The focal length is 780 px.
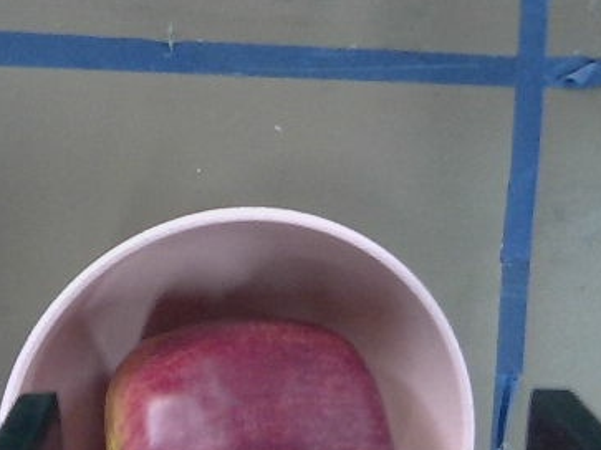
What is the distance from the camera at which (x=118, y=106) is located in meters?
0.226

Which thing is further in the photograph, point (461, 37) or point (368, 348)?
point (461, 37)

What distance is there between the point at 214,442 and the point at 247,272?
55 mm

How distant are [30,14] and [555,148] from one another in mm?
171

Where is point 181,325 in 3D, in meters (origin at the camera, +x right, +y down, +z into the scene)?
(-0.035, 0.029, 0.223)

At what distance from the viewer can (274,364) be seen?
187 millimetres

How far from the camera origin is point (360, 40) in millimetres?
243

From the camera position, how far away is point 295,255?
0.210 metres

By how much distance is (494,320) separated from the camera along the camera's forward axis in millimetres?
264

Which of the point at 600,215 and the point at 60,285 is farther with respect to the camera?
the point at 600,215

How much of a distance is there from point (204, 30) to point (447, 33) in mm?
77

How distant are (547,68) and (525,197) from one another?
0.042 m

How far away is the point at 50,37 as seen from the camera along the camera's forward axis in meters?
0.220

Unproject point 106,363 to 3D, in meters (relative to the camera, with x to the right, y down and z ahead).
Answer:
(-0.054, 0.039, 0.213)

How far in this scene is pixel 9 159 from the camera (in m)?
0.220

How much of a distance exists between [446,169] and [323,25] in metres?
0.061

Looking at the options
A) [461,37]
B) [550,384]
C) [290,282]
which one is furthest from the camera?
[550,384]

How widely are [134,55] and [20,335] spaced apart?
9.0 centimetres

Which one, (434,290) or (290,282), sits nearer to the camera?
(290,282)

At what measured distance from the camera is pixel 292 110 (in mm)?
240

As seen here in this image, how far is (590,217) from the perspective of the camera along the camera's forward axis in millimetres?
269

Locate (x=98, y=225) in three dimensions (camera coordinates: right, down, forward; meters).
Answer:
(-0.060, 0.000, 0.228)

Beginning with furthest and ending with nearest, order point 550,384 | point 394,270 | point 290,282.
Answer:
1. point 550,384
2. point 290,282
3. point 394,270
